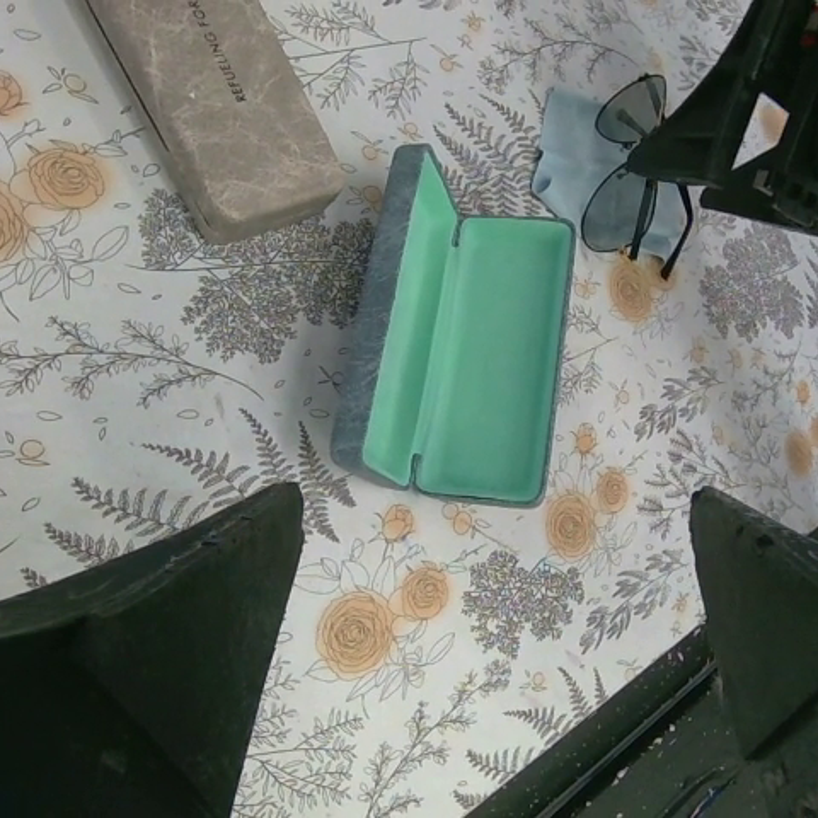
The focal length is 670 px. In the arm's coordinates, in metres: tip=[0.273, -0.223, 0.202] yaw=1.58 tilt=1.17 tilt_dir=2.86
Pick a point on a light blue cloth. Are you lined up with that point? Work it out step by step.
Light blue cloth: at (578, 157)
Going straight down, the gripper lands at: (257, 528)
Offset right in the image ≈ 0.188 m
Offset up in the image ≈ 0.257 m
Image right, in the arm's axes = (cos(yaw), sin(yaw)) = (cos(1.58), sin(1.58)) = (-0.009, 1.000)
Image up, in the arm's axes = (-sin(yaw), cos(yaw)) = (-1.000, -0.009)
Move = offset right × image right + offset up × image up = 0.188 × (-0.009, 1.000) + 0.257 × (-1.000, -0.009) = (-0.259, 0.186) m
Goal = tip + move = (0.273, -0.223) + (-0.259, 0.186) = (0.014, -0.037) m
Distance to move = √((-0.259)² + 0.186²) = 0.319 m
Lined up (within 0.02 m)? 0.319 ≥ 0.02, so no
